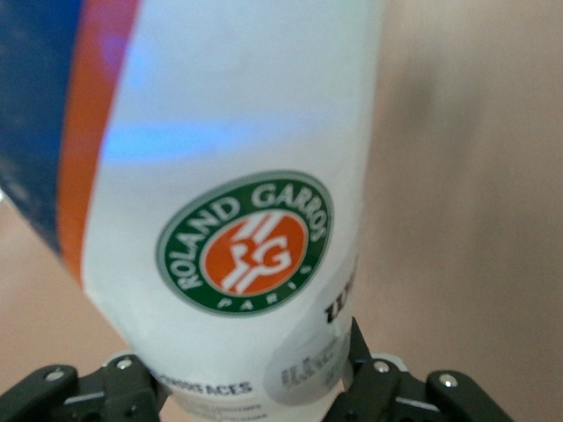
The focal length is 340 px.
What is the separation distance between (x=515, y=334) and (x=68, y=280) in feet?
1.262

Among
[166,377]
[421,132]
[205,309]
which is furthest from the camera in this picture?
[421,132]

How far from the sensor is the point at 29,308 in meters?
0.328

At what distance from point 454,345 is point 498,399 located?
3.8 cm

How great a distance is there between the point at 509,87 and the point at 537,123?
4.6 centimetres

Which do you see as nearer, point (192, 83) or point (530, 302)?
point (192, 83)

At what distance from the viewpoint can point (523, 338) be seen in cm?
22.9

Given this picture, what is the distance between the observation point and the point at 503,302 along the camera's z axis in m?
0.240

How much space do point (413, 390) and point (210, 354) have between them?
69mm

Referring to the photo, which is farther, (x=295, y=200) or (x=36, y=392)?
(x=36, y=392)

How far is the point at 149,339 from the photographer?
8.0cm

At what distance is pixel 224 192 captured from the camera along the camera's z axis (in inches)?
2.24

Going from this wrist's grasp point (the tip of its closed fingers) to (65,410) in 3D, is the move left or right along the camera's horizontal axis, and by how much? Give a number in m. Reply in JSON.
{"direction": "left", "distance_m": 0.054}

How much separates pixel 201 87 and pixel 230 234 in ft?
0.082

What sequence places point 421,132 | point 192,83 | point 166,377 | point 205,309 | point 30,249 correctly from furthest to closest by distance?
point 30,249 → point 421,132 → point 166,377 → point 205,309 → point 192,83

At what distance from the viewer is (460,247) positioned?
263 mm

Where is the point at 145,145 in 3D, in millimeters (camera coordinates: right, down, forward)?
(-21, -10, 50)

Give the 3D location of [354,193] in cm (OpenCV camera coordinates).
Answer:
(1.6, -0.5, 7.8)

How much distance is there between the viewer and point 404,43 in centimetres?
36.7

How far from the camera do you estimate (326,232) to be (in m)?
0.073

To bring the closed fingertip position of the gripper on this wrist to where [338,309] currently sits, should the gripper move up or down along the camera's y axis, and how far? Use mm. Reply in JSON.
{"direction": "up", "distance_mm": 36}

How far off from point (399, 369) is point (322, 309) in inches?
1.92

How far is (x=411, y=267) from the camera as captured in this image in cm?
26.4

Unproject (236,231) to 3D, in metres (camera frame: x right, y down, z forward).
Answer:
(-0.009, 0.003, 0.061)

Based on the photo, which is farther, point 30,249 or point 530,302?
point 30,249

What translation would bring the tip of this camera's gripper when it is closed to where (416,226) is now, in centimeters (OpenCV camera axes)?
(11.8, -5.3, 11.3)

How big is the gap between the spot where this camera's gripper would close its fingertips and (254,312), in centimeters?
10.0
